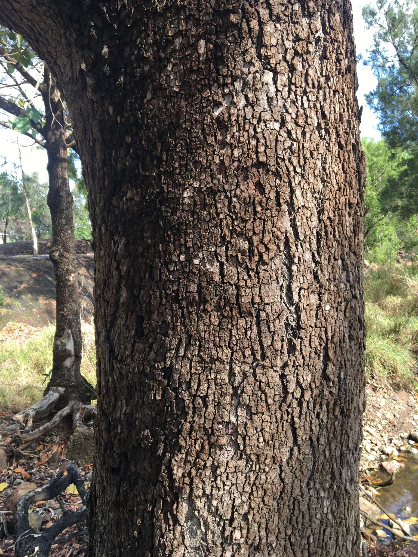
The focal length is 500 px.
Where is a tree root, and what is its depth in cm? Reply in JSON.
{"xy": [44, 409], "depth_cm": 376.7}
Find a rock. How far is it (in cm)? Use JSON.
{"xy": [81, 446], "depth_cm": 346.9}
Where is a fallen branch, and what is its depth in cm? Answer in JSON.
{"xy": [386, 527], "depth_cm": 291.6}
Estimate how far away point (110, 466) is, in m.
1.737
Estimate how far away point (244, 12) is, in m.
1.556
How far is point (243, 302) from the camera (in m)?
1.601
